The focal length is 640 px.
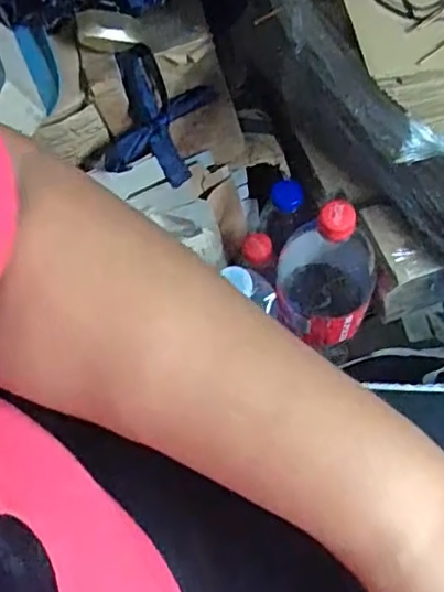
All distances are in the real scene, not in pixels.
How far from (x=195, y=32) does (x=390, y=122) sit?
198 mm

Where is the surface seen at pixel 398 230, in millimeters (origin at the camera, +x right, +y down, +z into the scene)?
(170, -63, 612)

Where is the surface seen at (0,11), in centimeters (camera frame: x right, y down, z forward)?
(-17.9, -23.0, 51.3)

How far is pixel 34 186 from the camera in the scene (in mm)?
236

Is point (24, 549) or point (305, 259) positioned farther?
point (305, 259)

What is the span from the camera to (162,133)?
544 millimetres

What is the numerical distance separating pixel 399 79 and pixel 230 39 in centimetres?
26.4

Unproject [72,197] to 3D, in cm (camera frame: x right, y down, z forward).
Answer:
(-5.7, -3.8, 24.6)

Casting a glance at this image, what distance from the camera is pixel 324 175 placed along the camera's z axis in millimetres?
641

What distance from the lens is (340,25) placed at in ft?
1.323

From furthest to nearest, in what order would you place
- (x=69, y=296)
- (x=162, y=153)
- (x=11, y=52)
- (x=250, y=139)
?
1. (x=250, y=139)
2. (x=162, y=153)
3. (x=11, y=52)
4. (x=69, y=296)

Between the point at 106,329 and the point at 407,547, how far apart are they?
12.4 cm

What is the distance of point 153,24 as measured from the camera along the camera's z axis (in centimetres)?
52.4

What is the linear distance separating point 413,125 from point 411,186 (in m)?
0.224

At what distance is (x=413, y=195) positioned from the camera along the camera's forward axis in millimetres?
592

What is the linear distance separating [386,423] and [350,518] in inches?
1.43

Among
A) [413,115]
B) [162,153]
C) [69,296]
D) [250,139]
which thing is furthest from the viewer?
[250,139]

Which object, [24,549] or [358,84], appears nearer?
[24,549]

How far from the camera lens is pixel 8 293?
231 mm

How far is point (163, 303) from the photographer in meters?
0.238

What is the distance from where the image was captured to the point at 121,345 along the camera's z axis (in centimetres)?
23.3

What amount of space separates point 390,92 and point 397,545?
262 millimetres

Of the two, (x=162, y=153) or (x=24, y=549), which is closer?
(x=24, y=549)
